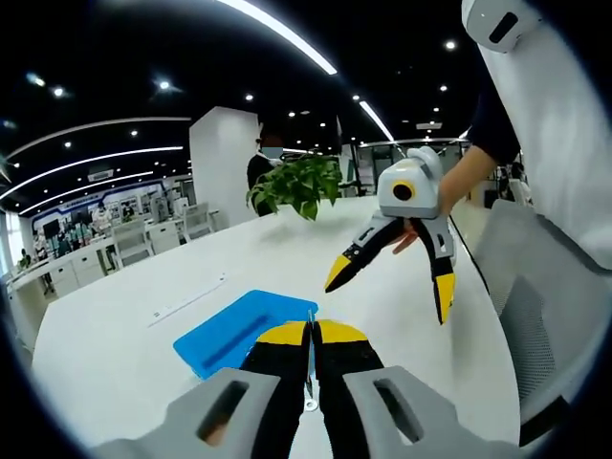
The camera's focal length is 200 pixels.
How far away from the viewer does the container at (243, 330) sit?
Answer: 10.8 inches.
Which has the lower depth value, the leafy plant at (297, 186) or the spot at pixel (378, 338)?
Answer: The spot at pixel (378, 338).
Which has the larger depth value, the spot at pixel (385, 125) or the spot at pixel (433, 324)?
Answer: The spot at pixel (385, 125).
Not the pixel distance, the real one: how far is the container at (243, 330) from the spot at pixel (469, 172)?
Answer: 16.7 inches.
